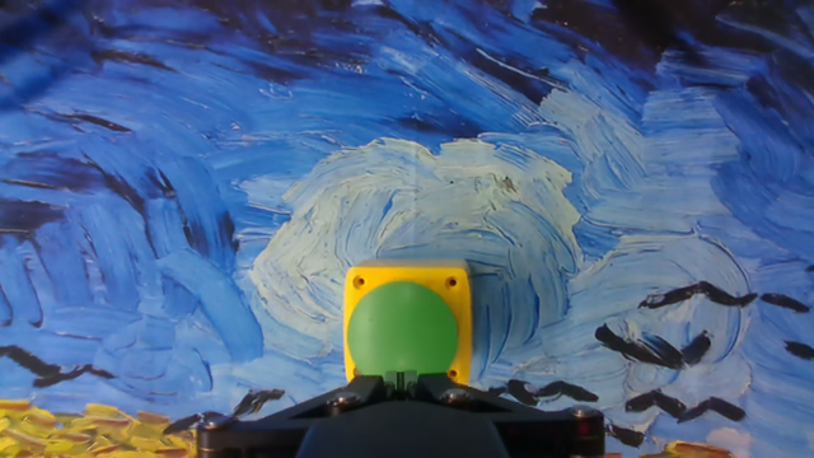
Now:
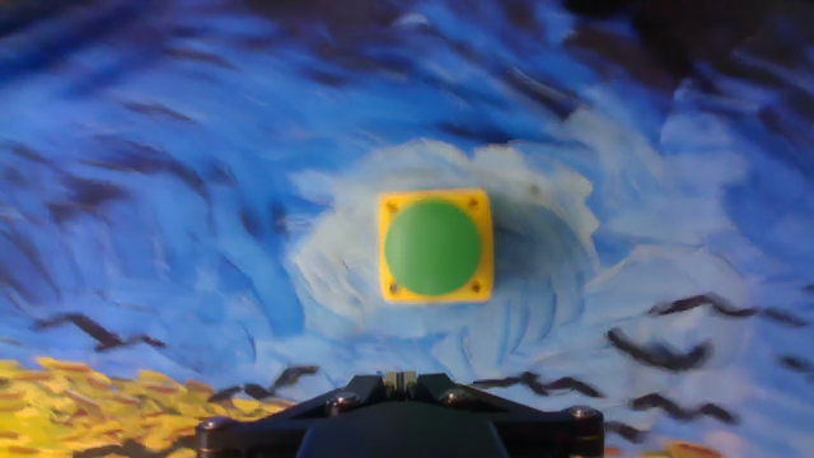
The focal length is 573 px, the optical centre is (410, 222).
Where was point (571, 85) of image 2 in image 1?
[543, 65]
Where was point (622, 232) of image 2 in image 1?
[606, 222]
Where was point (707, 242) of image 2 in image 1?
[698, 227]
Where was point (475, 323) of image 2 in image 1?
hidden
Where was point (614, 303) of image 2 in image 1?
[602, 301]
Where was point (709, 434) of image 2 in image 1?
[713, 431]
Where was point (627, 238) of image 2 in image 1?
[611, 229]
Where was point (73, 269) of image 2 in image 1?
[4, 301]
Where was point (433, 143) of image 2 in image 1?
[394, 140]
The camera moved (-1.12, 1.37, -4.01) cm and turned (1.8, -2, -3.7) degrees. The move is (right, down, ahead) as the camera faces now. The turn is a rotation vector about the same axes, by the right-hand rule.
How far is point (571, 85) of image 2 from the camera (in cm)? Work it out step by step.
In image 1: (543, 65)
Lens distortion: small
Without the rotation = (543, 65) rotated by (-1.8, 2, 3.7) degrees = (572, 92)
Parallax in y = 92 - 85 = 7 px, too small to triangulate
Estimated depth ~ 41.2 cm
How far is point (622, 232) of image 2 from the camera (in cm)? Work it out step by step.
In image 1: (606, 222)
Lens distortion: small
Without the rotation = (606, 222) rotated by (-1.8, 2, 3.7) degrees = (628, 254)
Parallax in y = 254 - 232 = 22 px
Pixels from centre = 254 - 222 = 32 px
Depth = (focal length * move down - pixels from centre * move ahead) / parallax = (573 * 1.37 - 32 * (-4.01)) / 22 = (785.01 - (-128.32)) / 22 = 913.33 / 22 = 41.5 cm
